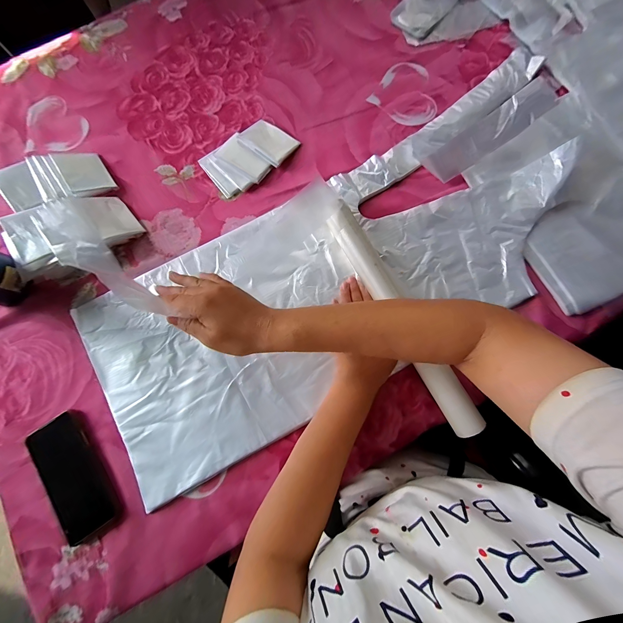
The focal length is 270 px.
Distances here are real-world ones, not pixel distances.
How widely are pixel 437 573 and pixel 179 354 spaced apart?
37.3 centimetres

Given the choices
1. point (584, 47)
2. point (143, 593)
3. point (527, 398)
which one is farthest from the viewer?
point (584, 47)

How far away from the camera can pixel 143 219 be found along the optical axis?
44.0 centimetres

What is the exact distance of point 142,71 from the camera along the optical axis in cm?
49.4

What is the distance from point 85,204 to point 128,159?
4.42 inches

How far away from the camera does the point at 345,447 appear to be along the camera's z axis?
305 millimetres

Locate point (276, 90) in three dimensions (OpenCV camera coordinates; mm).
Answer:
(-62, -394, 482)

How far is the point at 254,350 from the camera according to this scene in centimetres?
26.8

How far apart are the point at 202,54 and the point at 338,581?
77.3 cm

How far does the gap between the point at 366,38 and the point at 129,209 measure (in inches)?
20.48

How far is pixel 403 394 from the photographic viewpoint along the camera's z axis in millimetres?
377

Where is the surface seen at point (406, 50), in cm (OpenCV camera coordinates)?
(17.0, -46.6, 48.2)

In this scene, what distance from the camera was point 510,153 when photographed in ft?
1.407

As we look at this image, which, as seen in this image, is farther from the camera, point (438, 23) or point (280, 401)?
point (438, 23)

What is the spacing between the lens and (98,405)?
0.389m

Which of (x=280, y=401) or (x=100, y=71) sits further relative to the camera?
(x=100, y=71)

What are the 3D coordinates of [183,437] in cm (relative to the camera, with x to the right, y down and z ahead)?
(-17.8, 17.6, 37.7)

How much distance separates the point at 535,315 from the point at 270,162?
470 mm

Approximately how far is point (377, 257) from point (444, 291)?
114mm

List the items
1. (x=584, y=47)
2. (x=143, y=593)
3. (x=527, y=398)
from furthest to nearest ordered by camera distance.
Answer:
(x=584, y=47), (x=143, y=593), (x=527, y=398)

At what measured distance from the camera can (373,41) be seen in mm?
491

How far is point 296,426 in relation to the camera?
1.216ft

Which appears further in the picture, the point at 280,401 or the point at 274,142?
the point at 274,142
